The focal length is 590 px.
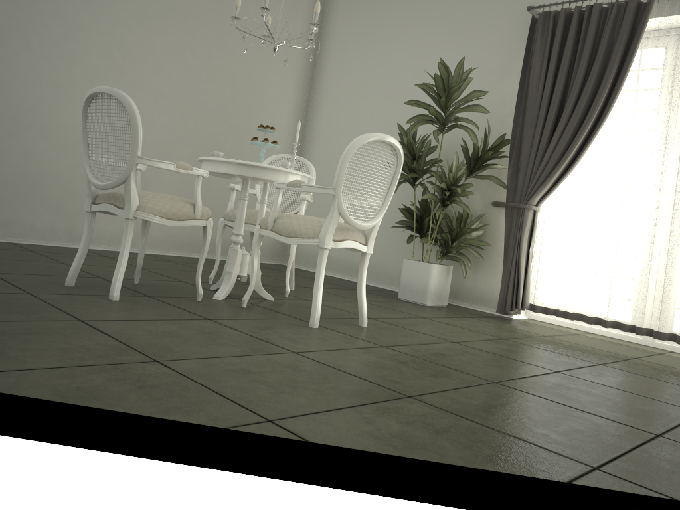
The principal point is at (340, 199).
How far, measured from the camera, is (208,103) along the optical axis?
6141 mm

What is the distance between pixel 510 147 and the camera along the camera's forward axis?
16.3 feet

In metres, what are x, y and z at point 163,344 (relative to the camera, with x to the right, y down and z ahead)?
(-0.66, 0.54, 2.17)

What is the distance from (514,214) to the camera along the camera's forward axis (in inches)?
190

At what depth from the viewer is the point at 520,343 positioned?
3.58m

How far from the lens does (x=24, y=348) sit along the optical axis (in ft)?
6.05

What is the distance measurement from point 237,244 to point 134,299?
0.76 meters

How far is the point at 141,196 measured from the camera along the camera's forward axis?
309cm

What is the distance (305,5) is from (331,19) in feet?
1.14

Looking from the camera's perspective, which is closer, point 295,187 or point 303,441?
point 303,441

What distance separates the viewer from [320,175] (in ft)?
22.4

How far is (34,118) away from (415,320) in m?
3.57

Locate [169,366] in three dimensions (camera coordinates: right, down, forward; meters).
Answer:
(-0.55, 0.54, 1.90)

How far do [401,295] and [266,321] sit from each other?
227 centimetres

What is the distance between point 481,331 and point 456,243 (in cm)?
133

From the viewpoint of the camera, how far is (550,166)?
4606 millimetres

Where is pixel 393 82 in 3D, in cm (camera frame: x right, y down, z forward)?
(57, -125, 625)

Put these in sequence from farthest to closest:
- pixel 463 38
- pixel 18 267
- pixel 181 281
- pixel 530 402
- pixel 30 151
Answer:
pixel 463 38, pixel 30 151, pixel 181 281, pixel 18 267, pixel 530 402

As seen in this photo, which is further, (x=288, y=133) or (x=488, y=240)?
(x=288, y=133)

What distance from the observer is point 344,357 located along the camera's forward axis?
243 centimetres

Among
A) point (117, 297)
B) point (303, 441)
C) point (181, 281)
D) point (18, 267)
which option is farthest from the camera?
point (181, 281)

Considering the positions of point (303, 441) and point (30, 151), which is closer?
point (303, 441)

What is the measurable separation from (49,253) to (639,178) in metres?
4.53
